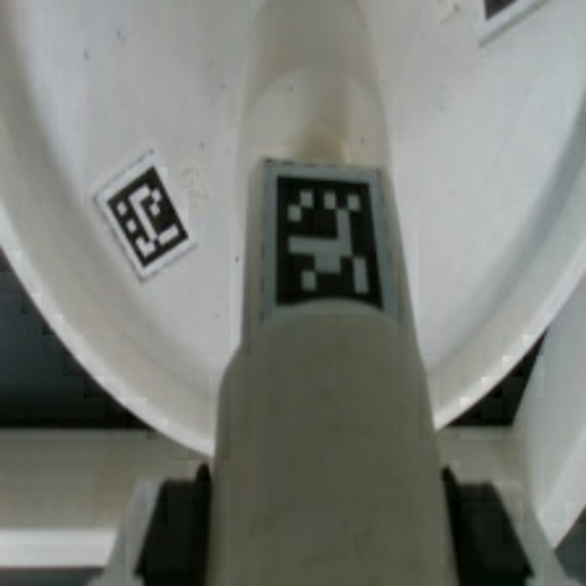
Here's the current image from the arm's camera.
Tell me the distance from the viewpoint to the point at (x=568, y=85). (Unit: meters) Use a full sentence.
The estimated depth of the point at (x=568, y=85) from the camera is 0.127 m.
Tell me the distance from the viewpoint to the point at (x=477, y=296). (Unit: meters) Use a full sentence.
The estimated depth of the point at (x=477, y=296) from the camera is 0.164 m.
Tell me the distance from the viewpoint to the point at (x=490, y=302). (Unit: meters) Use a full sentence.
The estimated depth of the point at (x=490, y=302) from the camera is 0.164 m.
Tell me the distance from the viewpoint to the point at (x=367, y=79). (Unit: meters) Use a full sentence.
The estimated depth of the point at (x=367, y=79) from the camera is 0.110 m.
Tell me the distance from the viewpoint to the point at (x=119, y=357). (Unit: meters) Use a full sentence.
The estimated depth of the point at (x=119, y=357) from the camera is 0.161 m.
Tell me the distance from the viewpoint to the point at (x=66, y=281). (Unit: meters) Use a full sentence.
The estimated depth of the point at (x=66, y=281) from the camera is 0.145 m.
